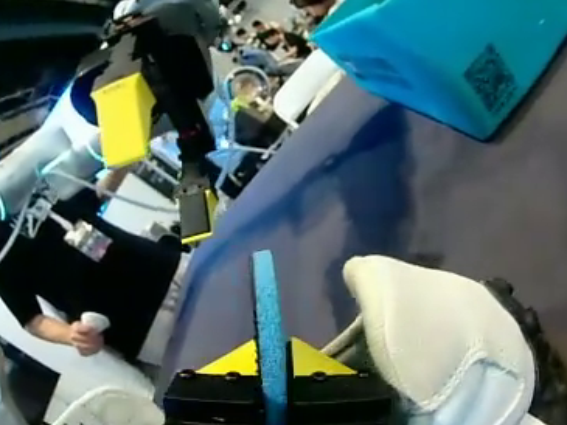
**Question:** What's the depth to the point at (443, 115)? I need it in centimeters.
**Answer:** 27.8 centimeters.

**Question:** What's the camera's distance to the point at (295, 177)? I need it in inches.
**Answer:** 23.1 inches.

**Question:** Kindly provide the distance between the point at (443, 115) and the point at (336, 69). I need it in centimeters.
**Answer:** 135.9 centimeters.

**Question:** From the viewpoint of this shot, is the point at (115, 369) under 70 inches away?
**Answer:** No.

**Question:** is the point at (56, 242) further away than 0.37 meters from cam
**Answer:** Yes.

